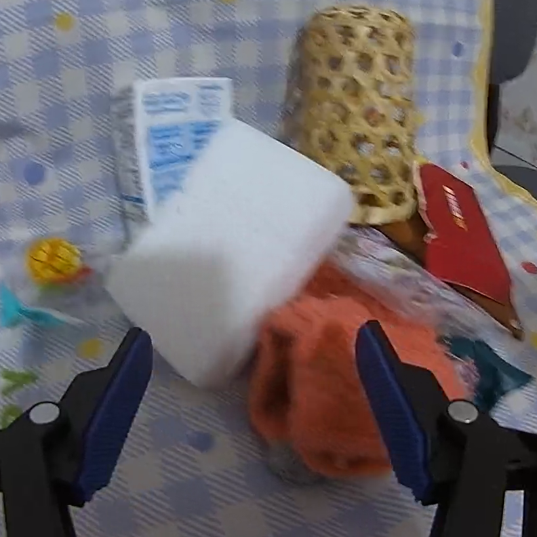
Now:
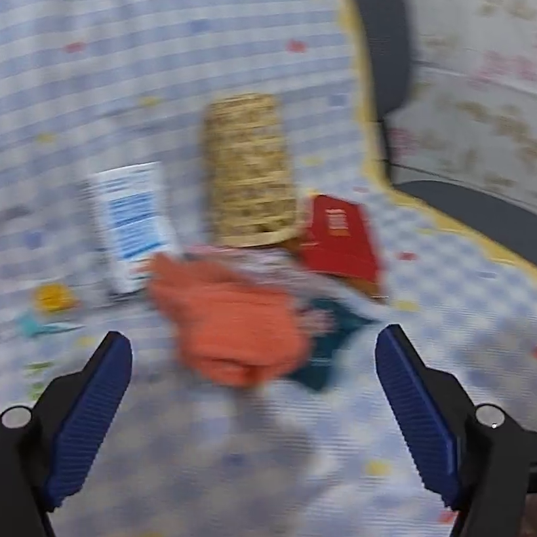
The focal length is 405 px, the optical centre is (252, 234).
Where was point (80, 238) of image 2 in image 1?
[101, 176]
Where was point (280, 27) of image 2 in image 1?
out of view
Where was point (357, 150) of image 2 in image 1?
[466, 116]
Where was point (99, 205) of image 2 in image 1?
[138, 131]
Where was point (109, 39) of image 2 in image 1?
out of view
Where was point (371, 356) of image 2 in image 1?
[512, 422]
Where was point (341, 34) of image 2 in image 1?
out of view
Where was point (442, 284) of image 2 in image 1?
out of view
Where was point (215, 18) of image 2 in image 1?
out of view
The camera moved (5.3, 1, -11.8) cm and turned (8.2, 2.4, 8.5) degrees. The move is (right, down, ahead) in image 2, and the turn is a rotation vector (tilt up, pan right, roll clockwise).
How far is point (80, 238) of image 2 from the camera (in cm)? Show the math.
Match in image 1: (101, 176)
Lens distortion: too large to triangulate
Depth ≈ 37.3 cm
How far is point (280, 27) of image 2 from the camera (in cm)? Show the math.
Match in image 1: out of view, so can't triangulate
Depth ≈ 41.4 cm
